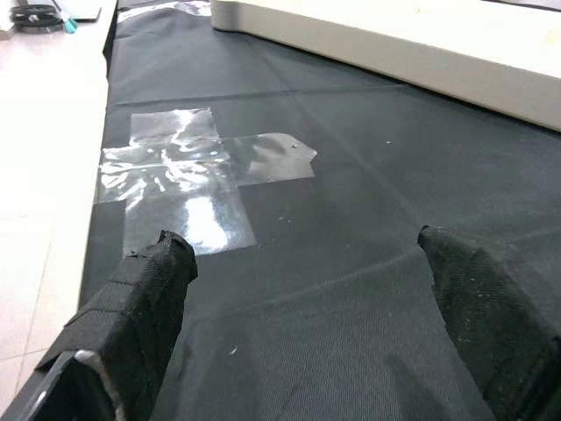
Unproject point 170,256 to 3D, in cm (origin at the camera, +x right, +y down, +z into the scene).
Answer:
(-2.8, 1.1, 8.7)

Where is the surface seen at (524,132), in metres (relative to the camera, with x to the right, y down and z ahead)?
(0.183, -0.061, 0.277)

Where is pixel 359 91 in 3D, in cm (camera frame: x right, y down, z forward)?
(6.7, -10.9, 32.9)

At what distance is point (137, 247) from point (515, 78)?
0.298m

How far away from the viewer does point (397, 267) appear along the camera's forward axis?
162 mm

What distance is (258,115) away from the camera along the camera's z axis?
0.916 feet

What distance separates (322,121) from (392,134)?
2.09 inches

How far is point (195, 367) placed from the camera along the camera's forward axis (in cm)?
12.3

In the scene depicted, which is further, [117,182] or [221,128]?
[221,128]

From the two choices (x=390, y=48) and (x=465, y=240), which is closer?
(x=465, y=240)

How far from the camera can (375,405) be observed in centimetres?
11.7

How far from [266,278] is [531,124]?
0.268 meters

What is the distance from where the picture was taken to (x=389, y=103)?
1.015ft

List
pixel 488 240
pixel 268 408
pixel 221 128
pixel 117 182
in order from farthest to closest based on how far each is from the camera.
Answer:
pixel 221 128, pixel 117 182, pixel 268 408, pixel 488 240

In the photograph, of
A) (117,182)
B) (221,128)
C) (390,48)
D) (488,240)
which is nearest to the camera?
(488,240)

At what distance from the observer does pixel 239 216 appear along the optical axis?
0.605ft

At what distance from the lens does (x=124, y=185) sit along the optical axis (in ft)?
0.654

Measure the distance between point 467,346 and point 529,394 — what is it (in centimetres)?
1.7

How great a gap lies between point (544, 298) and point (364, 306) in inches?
3.34

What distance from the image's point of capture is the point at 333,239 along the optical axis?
17.4cm

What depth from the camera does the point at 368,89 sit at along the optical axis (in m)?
0.334

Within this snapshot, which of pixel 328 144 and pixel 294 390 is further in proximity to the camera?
pixel 328 144

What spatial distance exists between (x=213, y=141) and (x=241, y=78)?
0.127m
